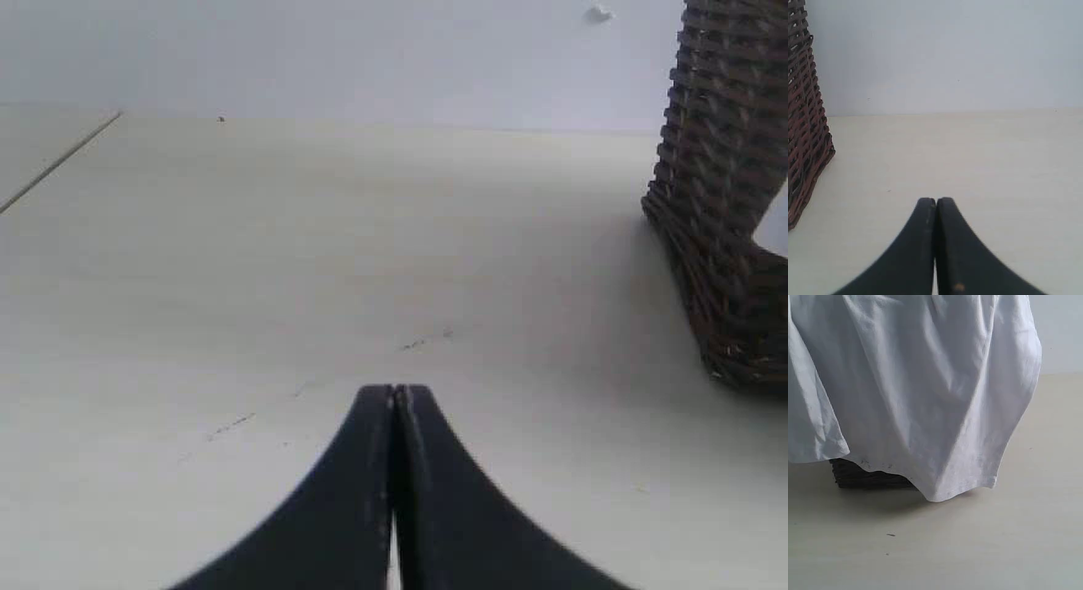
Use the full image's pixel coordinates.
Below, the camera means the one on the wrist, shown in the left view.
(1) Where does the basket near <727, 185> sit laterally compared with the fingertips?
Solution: 8.9in right.
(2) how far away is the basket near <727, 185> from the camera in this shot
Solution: Around 16.4in.
